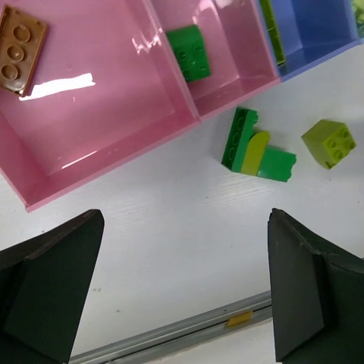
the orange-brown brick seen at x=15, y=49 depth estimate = 9.5 inches.
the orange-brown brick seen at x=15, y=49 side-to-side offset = 5.3 inches to the left.
